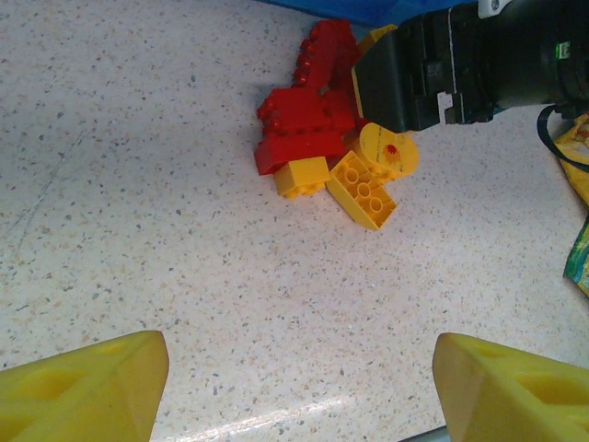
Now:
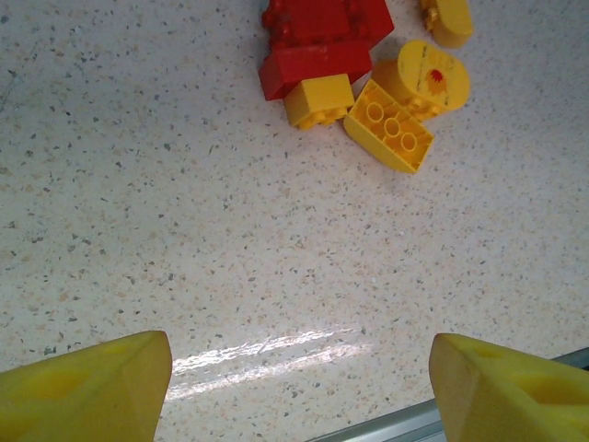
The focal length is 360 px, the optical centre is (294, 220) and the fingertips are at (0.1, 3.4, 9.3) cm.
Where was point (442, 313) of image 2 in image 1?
[411, 357]
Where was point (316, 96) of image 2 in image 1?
[299, 173]
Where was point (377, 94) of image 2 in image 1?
[355, 163]
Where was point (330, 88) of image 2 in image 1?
[311, 168]
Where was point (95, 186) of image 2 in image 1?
[118, 244]
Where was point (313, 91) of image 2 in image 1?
[297, 170]
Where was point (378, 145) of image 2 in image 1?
[352, 204]
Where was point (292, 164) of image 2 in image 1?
[280, 226]
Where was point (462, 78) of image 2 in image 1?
[411, 149]
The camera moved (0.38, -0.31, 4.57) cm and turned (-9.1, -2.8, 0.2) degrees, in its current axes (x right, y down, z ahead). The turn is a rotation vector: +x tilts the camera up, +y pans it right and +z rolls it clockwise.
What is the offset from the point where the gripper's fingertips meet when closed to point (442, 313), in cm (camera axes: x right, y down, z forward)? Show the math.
In image 1: (411, 357)
Lens distortion: small
Corrected for the turn = (411, 357) rotated by (9.1, 2.8, -0.2) degrees = (425, 296)
Parallax in x = 425 - 442 = -17 px
Pixels from centre = 425 - 294 = 131 px
Depth = (focal length * move right - pixels from centre * move ahead) / parallax = (360 * 0.38 - 131 * 4.57) / (-17) = (136.8 - 598.67) / (-17) = -461.87 / (-17) = 27.2 cm
Right of the camera = (x - centre x) * depth / focal length = (442 - 294) * 27.2 / 360 = 11.2 cm
Down from the camera = (y - centre y) * depth / focal length = (313 - 220) * 27.2 / 360 = 7.0 cm
Offset = (right, down, depth) - fingertips = (11.2, 7.0, 27.2) - (0.1, 3.4, 9.3) = (11.1, 3.6, 17.9) cm
Would the fingertips close on that exact spot? no
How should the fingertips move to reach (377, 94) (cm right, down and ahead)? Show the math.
In image 1: (355, 163)
Lens distortion: small
Corrected for the turn = (355, 163) rotated by (9.1, 2.8, -0.2) degrees = (376, 101)
Parallax in y = 101 - 94 = 7 px, too small to triangulate
Depth ≈ 23.5 cm
Right of the camera = (x - centre x) * depth / focal length = (377 - 294) * 23.5 / 360 = 5.4 cm
Down from the camera = (y - centre y) * depth / focal length = (94 - 220) * 23.5 / 360 = -8.2 cm
Offset = (right, down, depth) - fingertips = (5.4, -8.2, 23.5) - (0.1, 3.4, 9.3) = (5.3, -11.6, 14.2) cm
Would the fingertips close on that exact spot? no
